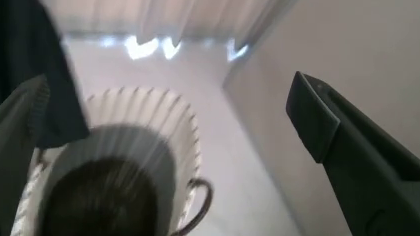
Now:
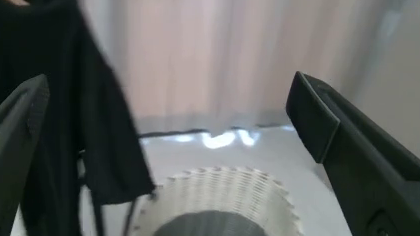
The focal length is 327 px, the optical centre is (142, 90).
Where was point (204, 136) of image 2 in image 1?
[129, 42]
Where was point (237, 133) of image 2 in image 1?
[161, 42]
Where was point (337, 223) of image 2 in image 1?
[228, 132]
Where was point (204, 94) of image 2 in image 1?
[134, 1]
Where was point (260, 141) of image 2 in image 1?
[180, 54]
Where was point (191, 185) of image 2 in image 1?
[110, 103]
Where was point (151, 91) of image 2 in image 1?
out of view
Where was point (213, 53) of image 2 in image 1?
out of view
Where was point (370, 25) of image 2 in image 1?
out of view
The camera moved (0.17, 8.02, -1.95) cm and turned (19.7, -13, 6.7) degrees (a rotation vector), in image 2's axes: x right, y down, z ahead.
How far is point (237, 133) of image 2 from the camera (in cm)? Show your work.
Same point in image 1: (161, 42)
Lens distortion: small
With the camera's turn undone = (161, 42) rotated by (-19.7, 13, -6.7) degrees = (240, 150)
Shift in y = 150 − 133 = 17 px
Pixels from centre = 150 − 90 = 60 px
Depth = (focal length × move down − pixels from centre × move ahead) ÷ shift = (327 × 8.02 − 60 × (-1.95)) ÷ 17 = (2622.54 − (-117)) ÷ 17 = 2739.54 ÷ 17 = 161.1 cm
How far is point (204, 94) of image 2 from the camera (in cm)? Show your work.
Same point in image 1: (134, 1)
Lens distortion: small
With the camera's turn undone = (134, 1) rotated by (-19.7, 13, -6.7) degrees = (205, 112)
Shift in y = 112 − 94 = 18 px
Pixels from centre = 112 − 90 = 22 px
Depth = (focal length × move down − pixels from centre × move ahead) ÷ shift = (327 × 8.02 − 22 × (-1.95)) ÷ 18 = (2622.54 − (-42.9)) ÷ 18 = 2665.44 ÷ 18 = 148.1 cm
